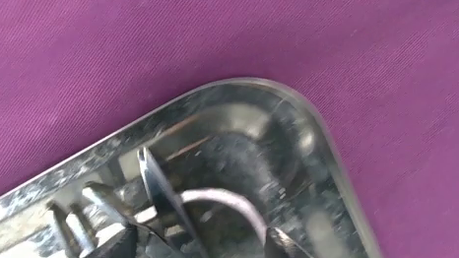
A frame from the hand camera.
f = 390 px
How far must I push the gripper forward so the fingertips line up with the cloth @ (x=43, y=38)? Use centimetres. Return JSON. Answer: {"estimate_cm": 2.8}
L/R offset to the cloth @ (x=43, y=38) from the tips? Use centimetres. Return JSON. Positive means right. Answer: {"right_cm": -4.7}
